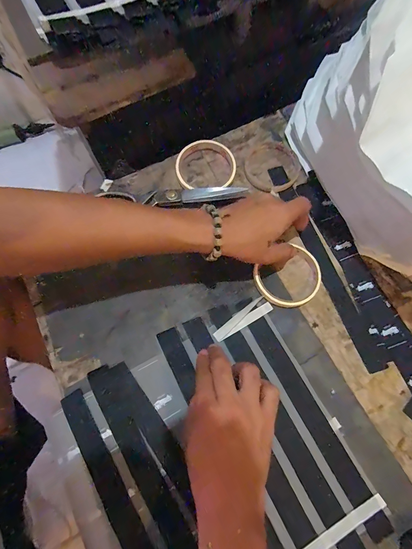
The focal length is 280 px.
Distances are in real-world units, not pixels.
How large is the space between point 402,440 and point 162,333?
1.001 feet

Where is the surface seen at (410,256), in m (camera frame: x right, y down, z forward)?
(0.263, -0.024, 0.355)

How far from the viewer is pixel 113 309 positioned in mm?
357

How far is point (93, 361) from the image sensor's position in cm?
33.5

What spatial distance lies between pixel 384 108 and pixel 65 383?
0.449 metres

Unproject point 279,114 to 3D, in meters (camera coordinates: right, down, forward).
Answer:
(0.120, -0.262, 0.454)

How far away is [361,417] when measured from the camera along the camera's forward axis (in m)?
0.326

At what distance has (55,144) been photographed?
0.957 metres

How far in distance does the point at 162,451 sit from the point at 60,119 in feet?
1.559

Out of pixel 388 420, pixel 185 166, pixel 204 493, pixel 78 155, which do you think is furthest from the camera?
pixel 78 155

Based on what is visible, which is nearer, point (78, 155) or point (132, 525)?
point (132, 525)

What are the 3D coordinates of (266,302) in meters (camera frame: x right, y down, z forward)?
(0.080, 0.037, 0.364)

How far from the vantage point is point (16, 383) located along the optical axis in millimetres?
672

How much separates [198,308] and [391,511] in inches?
11.71

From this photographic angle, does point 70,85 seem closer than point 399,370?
No

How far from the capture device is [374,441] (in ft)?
1.043

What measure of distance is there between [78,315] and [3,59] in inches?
35.50

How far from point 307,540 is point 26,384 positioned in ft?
2.187

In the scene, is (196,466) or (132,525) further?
(132,525)

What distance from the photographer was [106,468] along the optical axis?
0.978ft

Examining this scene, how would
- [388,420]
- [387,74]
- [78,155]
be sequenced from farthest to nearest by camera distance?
[78,155], [388,420], [387,74]

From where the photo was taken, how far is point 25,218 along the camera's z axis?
0.236m

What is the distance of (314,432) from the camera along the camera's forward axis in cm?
31.9
